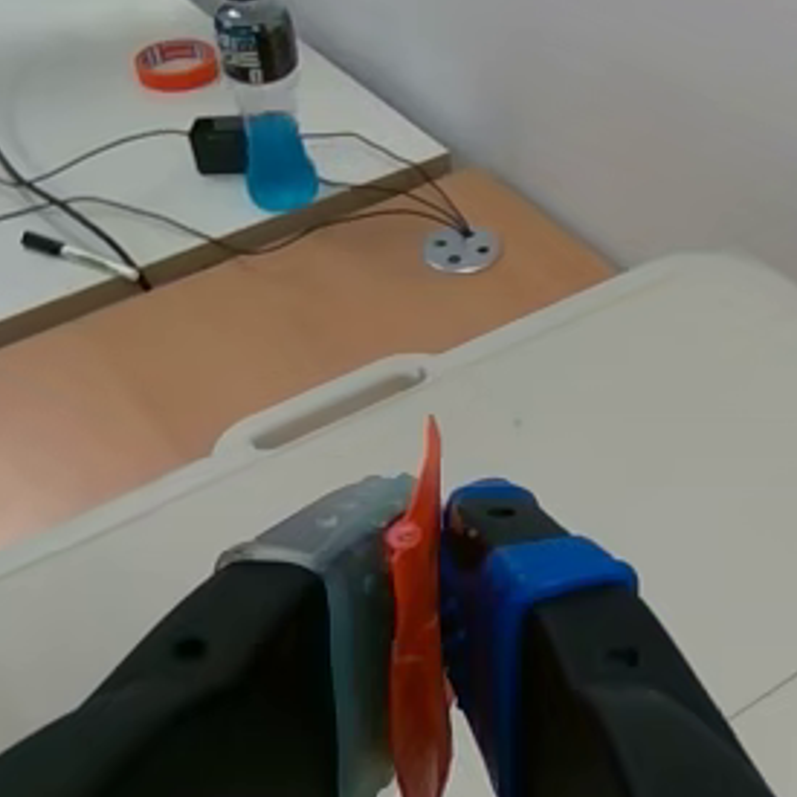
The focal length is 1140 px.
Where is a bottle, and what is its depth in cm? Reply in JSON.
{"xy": [259, 47], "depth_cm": 99.3}
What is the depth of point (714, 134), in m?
0.878
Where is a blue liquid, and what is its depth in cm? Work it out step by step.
Position in the image: (279, 178)
Endpoints: (282, 114), (282, 210)
Size in pixels = 210 − 114 = 96 px
Actual size ≈ 9.1 cm
Distance from the camera = focal length × actual size ÷ size in pixels = 1140 × 9.1 ÷ 96 = 108.1 cm
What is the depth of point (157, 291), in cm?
103.6
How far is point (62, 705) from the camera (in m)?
0.486
